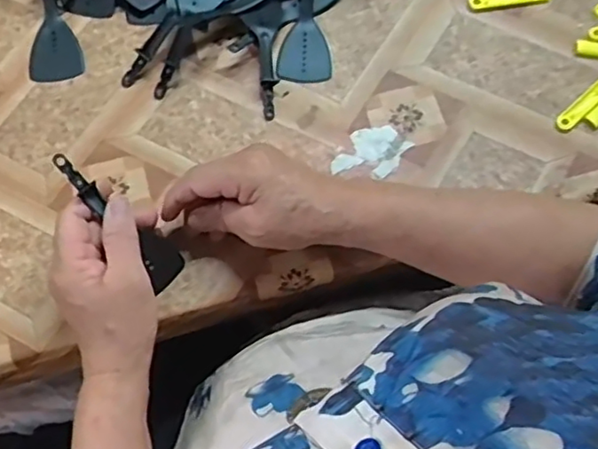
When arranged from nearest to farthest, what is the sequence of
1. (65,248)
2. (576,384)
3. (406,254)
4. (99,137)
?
1. (576,384)
2. (65,248)
3. (406,254)
4. (99,137)

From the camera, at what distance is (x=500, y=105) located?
0.553m

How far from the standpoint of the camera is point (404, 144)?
541 mm

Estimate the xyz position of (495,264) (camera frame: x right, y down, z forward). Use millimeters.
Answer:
(141, 29, 461)

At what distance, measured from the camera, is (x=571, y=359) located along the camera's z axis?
29.1cm

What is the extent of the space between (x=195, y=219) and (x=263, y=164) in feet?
0.232

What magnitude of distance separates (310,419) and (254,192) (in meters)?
0.185

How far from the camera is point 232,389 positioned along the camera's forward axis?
0.438 meters

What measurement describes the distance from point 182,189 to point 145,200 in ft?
0.226

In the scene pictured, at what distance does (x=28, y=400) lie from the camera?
730 mm

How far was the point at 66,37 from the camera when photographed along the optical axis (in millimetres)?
561

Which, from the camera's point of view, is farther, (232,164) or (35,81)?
(35,81)

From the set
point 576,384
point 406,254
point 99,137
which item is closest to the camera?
point 576,384

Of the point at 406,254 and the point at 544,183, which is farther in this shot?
the point at 544,183

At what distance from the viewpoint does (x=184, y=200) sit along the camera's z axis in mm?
467

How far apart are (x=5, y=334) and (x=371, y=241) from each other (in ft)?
0.965

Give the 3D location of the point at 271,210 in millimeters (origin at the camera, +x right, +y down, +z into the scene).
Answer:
(-20, -10, 443)

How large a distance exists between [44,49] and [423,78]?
1.129 ft

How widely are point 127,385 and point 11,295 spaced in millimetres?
144

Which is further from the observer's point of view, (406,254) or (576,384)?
(406,254)

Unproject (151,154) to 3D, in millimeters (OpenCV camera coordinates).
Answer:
(-128, -60, 530)

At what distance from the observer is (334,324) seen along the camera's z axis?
487 millimetres

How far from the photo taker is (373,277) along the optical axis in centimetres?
55.9
